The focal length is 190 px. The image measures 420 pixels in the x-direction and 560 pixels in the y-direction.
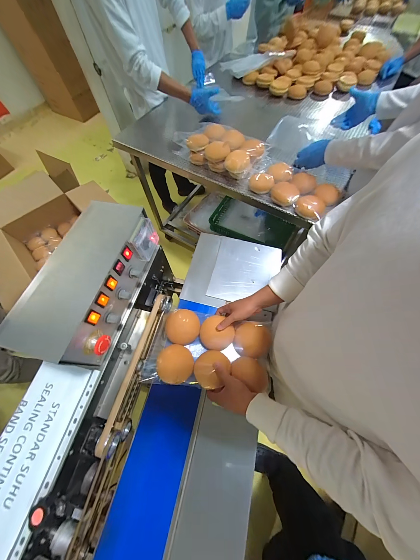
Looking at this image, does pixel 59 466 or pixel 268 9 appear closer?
pixel 59 466

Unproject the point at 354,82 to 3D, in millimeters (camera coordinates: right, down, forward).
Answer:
(763, -1040, 1015)

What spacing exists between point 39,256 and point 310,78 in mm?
1847

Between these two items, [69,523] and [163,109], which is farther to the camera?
[163,109]

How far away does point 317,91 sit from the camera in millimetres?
1024

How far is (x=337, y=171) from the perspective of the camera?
2.539 ft

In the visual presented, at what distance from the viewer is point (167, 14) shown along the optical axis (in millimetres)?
915

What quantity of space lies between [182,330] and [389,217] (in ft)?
1.617

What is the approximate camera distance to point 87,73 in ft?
4.489

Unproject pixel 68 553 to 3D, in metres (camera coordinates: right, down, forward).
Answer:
(-0.247, 0.478, 0.337)

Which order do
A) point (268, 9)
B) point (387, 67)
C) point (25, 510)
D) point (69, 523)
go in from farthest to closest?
point (268, 9) > point (387, 67) > point (69, 523) > point (25, 510)

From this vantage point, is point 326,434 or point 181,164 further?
point 181,164

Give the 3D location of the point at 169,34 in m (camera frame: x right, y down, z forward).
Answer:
(-0.225, -1.347, 1.060)

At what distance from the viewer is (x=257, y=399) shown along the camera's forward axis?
1.295 feet

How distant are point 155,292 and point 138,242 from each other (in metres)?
0.166

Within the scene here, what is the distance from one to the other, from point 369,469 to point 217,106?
1346mm

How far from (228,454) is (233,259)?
575 millimetres

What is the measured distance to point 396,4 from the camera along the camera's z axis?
136.7 cm

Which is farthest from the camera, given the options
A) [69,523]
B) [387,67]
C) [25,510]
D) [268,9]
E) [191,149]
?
[268,9]

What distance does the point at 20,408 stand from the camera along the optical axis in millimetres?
393

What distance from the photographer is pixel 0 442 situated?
1.208ft

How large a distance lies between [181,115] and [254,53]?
1.932 feet

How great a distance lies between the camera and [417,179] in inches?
7.70
